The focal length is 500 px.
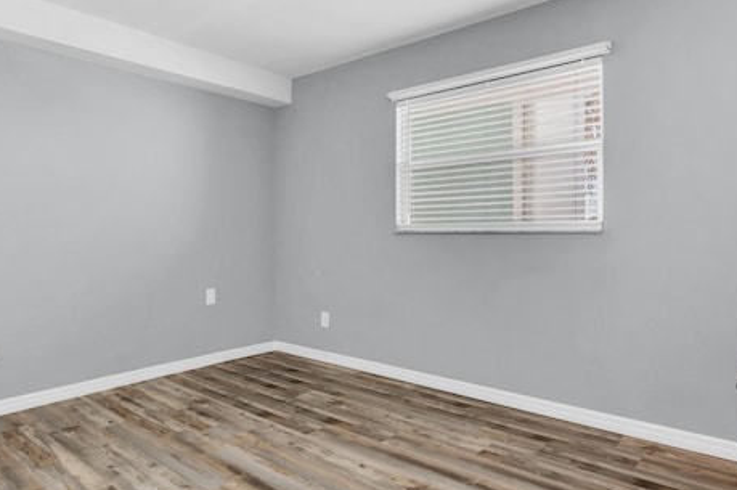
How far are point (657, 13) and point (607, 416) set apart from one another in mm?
2125

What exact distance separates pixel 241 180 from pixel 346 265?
1196mm

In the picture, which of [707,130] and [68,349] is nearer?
[707,130]

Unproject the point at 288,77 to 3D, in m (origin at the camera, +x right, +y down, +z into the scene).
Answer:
(-0.72, -1.48, 4.38)

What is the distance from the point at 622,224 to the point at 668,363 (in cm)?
73

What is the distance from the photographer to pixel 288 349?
451 cm

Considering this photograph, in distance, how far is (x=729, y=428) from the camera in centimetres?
251

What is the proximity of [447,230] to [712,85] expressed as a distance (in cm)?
161

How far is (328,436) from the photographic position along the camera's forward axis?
2710 millimetres

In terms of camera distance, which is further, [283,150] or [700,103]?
[283,150]

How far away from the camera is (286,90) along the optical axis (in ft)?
14.4

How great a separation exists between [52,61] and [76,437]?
7.56 ft

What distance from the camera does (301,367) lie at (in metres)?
4.06

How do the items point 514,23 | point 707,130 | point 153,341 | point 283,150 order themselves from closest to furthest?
point 707,130 < point 514,23 < point 153,341 < point 283,150

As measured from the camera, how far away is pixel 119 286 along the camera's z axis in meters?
3.49

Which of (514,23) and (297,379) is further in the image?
(297,379)

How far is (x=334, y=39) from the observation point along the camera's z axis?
3.55 meters

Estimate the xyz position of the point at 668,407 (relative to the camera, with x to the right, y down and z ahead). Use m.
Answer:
(1.49, 0.81, 2.67)

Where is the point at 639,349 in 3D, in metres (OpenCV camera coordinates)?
(1.40, 0.54, 2.74)

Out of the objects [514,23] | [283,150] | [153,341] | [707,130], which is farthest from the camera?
[283,150]

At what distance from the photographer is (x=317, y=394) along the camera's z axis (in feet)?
11.1

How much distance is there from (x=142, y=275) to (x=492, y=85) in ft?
9.07

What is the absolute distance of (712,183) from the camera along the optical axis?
252 centimetres
